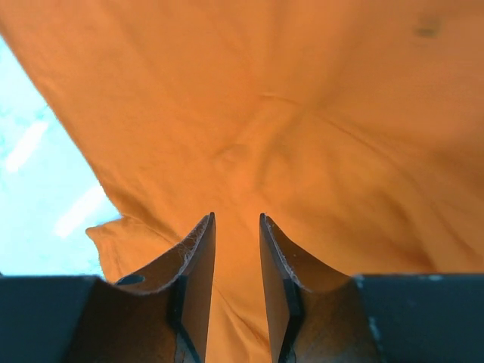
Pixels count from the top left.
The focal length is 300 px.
**With 50 mm more along my pointing direction, would I still be short of the orange cloth at x=328, y=116? Write 1 for yes and 0 for no.**
1

**Which way must you shift to be aligned with the orange cloth at x=328, y=116: left or right?**
My answer: right.

